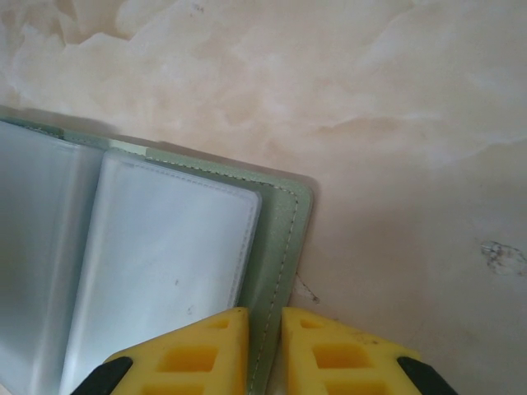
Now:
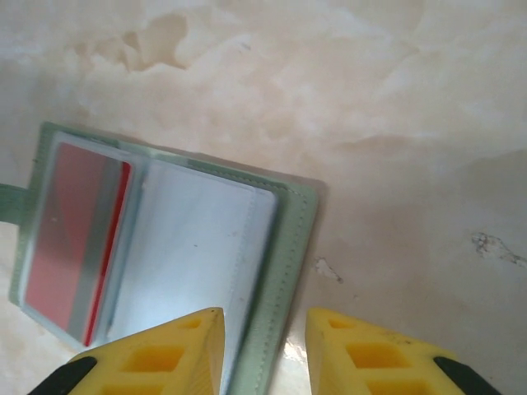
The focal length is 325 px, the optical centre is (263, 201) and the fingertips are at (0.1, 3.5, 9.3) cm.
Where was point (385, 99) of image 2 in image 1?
[371, 70]
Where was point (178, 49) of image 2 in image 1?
[119, 15]
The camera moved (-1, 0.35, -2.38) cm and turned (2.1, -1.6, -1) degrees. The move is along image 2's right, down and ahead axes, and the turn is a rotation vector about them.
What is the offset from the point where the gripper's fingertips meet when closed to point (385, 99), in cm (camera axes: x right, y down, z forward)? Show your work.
In image 1: (371, 70)
Lens distortion: small
Corrected for the turn = (371, 70) rotated by (-2.1, 1.6, 1) degrees = (382, 84)
Shift in y = 84 − 99 = -15 px
Pixels from centre = 84 − 201 = -117 px
Depth = (focal length × move down − pixels from centre × move ahead) ÷ shift = (325 × 0.35 − (-117) × (-2.38)) ÷ (-15) = (113.75 − 278.46) ÷ (-15) = -164.71 ÷ (-15) = 11.0 cm
Right of the camera = (x − centre x) × depth ÷ focal length = (385 − 263) × 11.0 ÷ 325 = 4.1 cm
Down from the camera = (y − centre y) × depth ÷ focal length = (99 − 201) × 11.0 ÷ 325 = -3.5 cm
From the fingertips = (right, down, depth) − fingertips = (4.1, -3.5, 11.0) − (0.1, 3.5, 9.3) = (4.0, -7.0, 1.7) cm
If I closed now, would that point be between the fingertips? no
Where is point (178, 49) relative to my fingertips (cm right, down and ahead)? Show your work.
In image 1: (119, 15)
Lens distortion: small
Corrected for the turn = (119, 15) rotated by (-2.1, 1.6, 1) degrees = (136, 30)
Shift in x = 136 − 178 = -42 px
Pixels from centre = 136 − 263 = -127 px
Depth = (focal length × move right − pixels from centre × move ahead) ÷ shift = (325 × (-1) − (-127) × (-2.38)) ÷ (-42) = (-325 − 302.26) ÷ (-42) = -627.26 ÷ (-42) = 14.9 cm
Right of the camera = (x − centre x) × depth ÷ focal length = (178 − 263) × 14.9 ÷ 325 = -3.9 cm
Down from the camera = (y − centre y) × depth ÷ focal length = (49 − 201) × 14.9 ÷ 325 = -7.0 cm
From the fingertips = (right, down, depth) − fingertips = (-3.9, -7.0, 14.9) − (0.1, 3.5, 9.3) = (-4.0, -10.5, 5.6) cm
If I closed now, would that point be between the fingertips? no
